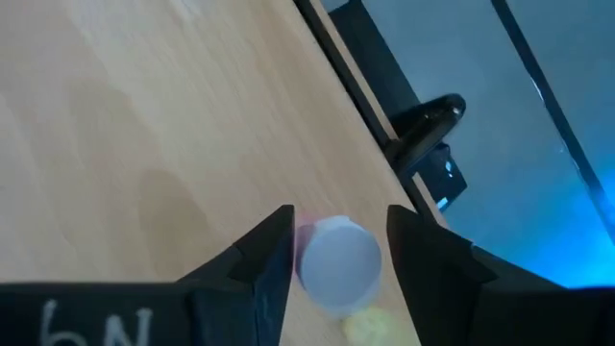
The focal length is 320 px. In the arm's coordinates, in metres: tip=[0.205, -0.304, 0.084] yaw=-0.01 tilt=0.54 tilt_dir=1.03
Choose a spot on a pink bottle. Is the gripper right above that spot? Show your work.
Pink bottle: pixel (336, 262)
Where the gripper would land: (336, 225)
Offset right in the image ≈ -0.006 m
Offset up in the image ≈ -0.010 m
Image right, in the arm's axes = (cos(yaw), sin(yaw)) = (cos(-0.01), sin(-0.01)) = (1.000, -0.010)
Image up, in the arm's axes = (-sin(yaw), cos(yaw)) = (0.010, 1.000)
Move = offset right · image right + offset up · image up = -0.006 · (1.000, -0.010) + (-0.010) · (0.010, 1.000) = (-0.006, -0.010) m
Target = tip + move = (0.205, -0.304) + (-0.006, -0.010) = (0.199, -0.314) m
Distance to move = √((-0.006)² + (-0.010)²) = 0.012 m
Lined up (within 0.02 m)? 0.012 < 0.02, so yes
